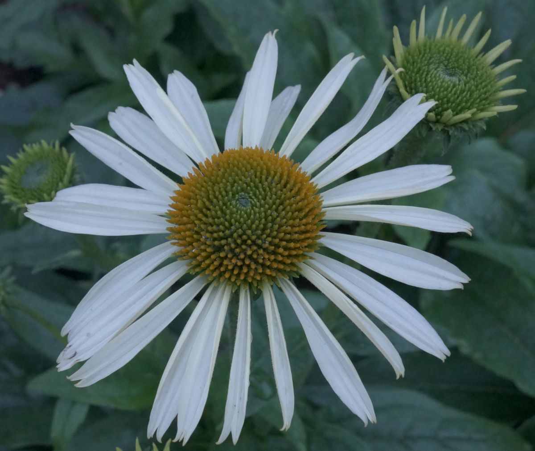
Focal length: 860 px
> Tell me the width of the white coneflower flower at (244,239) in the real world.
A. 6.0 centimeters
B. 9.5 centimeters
B
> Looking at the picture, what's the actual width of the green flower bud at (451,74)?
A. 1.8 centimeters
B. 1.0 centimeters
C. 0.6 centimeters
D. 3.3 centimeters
D
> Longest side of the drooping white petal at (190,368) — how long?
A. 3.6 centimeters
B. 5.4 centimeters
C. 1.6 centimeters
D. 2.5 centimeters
A
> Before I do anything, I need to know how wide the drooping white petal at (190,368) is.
1.0 centimeters
